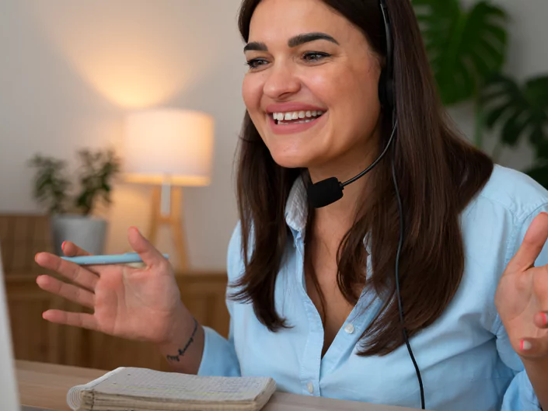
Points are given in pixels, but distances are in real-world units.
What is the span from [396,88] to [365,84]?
2.1 inches

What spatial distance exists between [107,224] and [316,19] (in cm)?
188

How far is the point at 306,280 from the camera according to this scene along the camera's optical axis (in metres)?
1.13

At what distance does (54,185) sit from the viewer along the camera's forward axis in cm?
265

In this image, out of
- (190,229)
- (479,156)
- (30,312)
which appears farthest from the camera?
(190,229)

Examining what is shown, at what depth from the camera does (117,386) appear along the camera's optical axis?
27.8 inches

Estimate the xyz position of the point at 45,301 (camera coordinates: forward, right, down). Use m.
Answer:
(2.39, -0.83, 0.35)

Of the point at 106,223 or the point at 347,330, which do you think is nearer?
the point at 347,330

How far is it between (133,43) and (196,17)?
382 mm

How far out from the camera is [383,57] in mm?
1109

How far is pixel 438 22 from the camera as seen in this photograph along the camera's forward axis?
3278 millimetres

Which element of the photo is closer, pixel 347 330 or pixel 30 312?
pixel 347 330

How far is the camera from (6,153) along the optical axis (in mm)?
2713

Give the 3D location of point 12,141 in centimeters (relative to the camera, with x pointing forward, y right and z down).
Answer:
(273, -109, -27)

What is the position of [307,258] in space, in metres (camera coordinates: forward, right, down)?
(1.16, 0.06, 0.09)

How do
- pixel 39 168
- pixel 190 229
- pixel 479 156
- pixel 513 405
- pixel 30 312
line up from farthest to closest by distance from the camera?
pixel 190 229 > pixel 39 168 > pixel 30 312 > pixel 479 156 > pixel 513 405

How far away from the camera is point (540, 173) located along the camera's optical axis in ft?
9.75

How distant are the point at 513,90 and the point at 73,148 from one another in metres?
2.07

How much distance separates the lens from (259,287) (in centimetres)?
114

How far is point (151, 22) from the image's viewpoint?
3184mm

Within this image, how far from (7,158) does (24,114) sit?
0.20 m

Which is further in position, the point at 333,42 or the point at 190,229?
the point at 190,229

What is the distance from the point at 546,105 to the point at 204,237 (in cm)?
176
